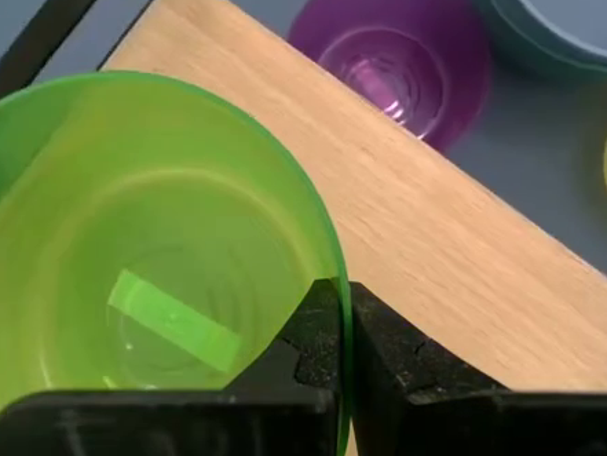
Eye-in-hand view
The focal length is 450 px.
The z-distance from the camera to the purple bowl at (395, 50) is 29.0 cm.
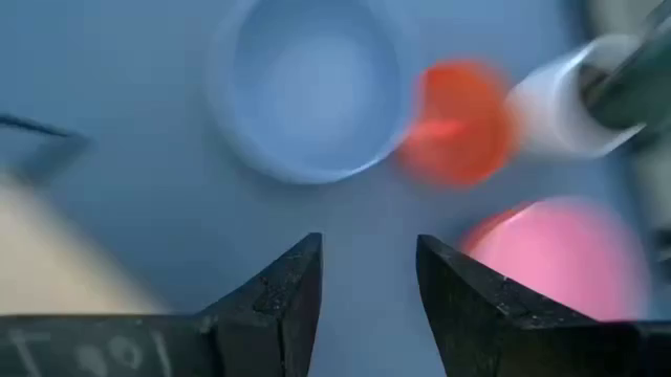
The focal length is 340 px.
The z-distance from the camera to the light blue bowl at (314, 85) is 31.3 cm.
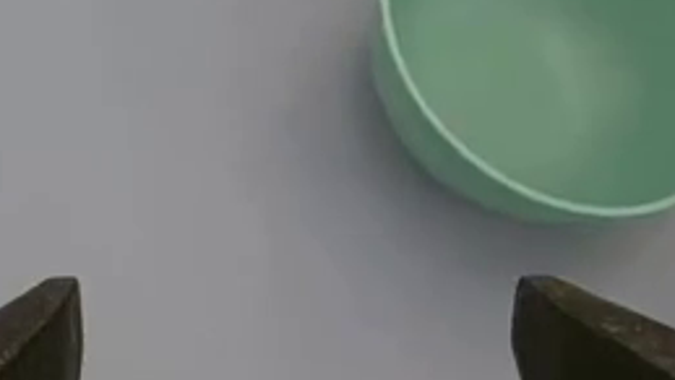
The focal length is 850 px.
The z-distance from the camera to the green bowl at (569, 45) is 40.5 cm.
